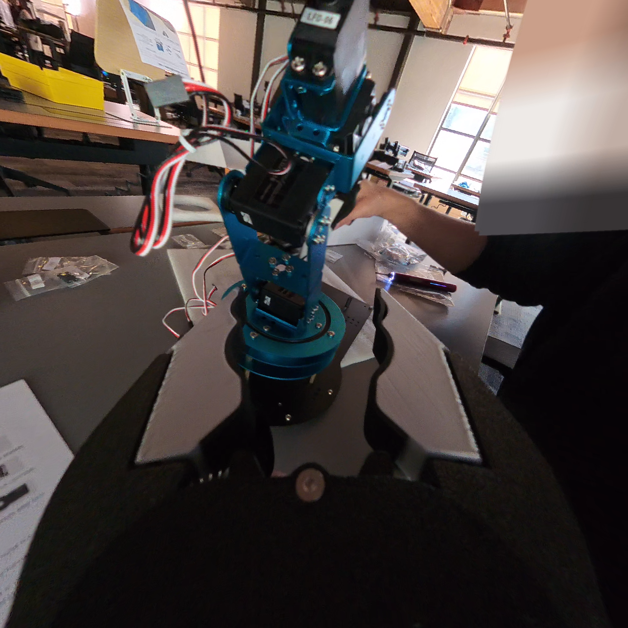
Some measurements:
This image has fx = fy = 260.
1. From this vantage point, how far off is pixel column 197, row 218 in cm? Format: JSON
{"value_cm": 56.1}
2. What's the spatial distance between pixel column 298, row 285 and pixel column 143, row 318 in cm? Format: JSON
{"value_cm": 22.5}
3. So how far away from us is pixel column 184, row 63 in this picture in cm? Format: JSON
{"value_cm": 114.9}
